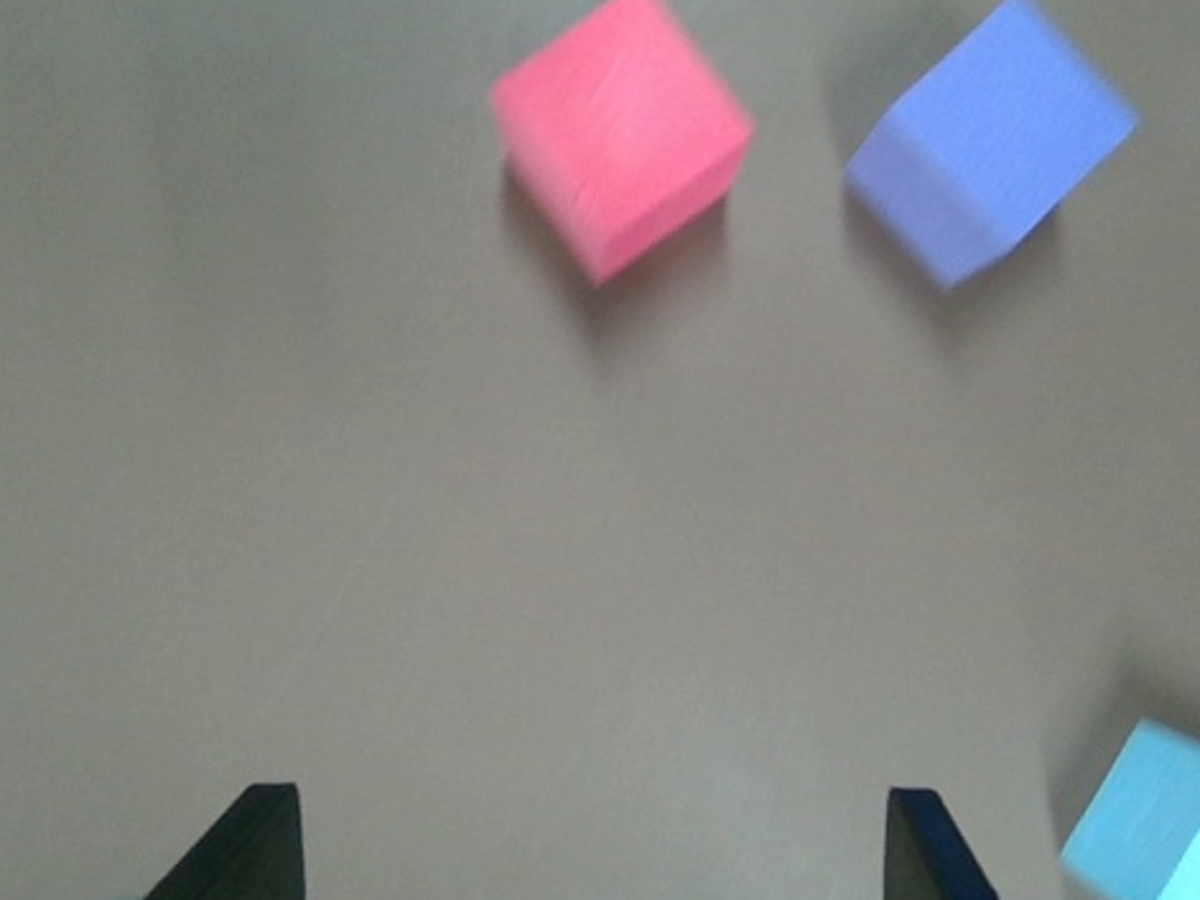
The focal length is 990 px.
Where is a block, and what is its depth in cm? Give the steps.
Pixel: (1007, 126)
Endpoints: (893, 231), (1082, 57)
Size in the image = √((1082 - 893)² + (231 - 57)²) = 257 px
Actual size ≈ 8.4 cm
Depth = focal length · actual size / size in the image = 990 · 8.4 / 257 = 32.4 cm
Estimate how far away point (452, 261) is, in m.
0.365
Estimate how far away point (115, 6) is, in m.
0.360
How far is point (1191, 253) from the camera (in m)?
0.383
